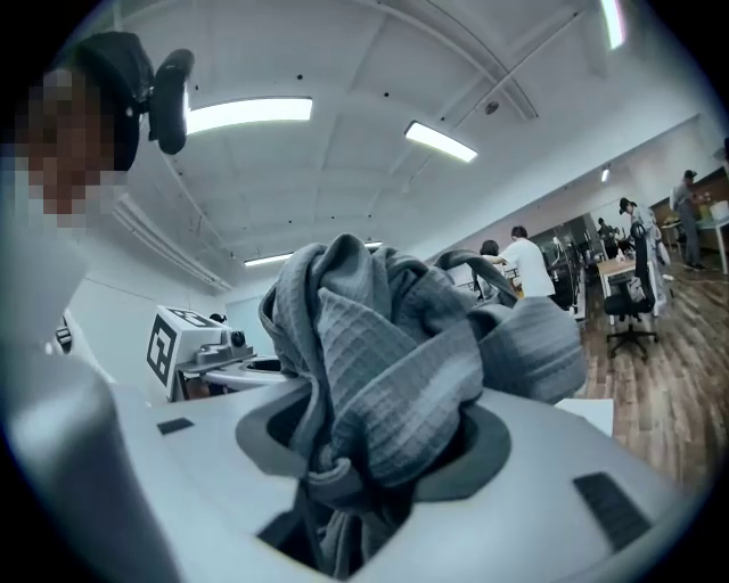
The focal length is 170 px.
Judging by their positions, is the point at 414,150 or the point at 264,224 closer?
the point at 414,150

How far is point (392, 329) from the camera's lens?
8.2cm

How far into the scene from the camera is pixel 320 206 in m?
3.720

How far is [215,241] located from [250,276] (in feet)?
4.312

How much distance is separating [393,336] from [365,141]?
3459 millimetres

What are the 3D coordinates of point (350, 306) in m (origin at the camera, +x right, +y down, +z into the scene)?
(-0.010, 0.009, 0.085)

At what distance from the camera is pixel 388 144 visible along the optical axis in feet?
8.306

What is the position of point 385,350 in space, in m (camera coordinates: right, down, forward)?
(0.007, 0.029, 0.080)

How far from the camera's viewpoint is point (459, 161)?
2.930 m

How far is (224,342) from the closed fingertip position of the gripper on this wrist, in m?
0.144

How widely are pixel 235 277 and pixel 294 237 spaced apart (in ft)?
6.702

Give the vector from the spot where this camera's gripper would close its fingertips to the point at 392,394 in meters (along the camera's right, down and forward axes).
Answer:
(0.017, -0.006, -0.037)

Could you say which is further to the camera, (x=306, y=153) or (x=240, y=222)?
(x=240, y=222)

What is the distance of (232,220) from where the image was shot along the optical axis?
307.8 cm

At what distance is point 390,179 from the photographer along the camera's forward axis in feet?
11.180

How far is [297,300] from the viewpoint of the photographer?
95 mm

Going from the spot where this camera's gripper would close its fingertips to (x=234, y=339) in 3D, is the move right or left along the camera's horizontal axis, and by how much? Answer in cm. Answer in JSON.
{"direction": "left", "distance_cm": 13.7}

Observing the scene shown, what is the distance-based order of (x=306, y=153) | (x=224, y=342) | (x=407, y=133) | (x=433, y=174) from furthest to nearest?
(x=433, y=174) > (x=306, y=153) > (x=407, y=133) > (x=224, y=342)

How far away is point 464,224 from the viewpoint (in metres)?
3.578

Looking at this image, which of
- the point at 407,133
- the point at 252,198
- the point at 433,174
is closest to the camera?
the point at 407,133

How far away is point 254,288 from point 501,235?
6275 millimetres

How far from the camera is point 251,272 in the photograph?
167.44 inches

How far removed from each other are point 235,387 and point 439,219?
15.563 ft

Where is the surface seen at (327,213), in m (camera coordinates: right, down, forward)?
(-1.071, -1.912, 4.034)

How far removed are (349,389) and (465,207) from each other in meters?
4.398

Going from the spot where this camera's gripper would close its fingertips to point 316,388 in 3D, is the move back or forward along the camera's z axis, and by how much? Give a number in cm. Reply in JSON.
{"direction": "back", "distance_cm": 3.2}

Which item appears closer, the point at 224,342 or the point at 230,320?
the point at 224,342
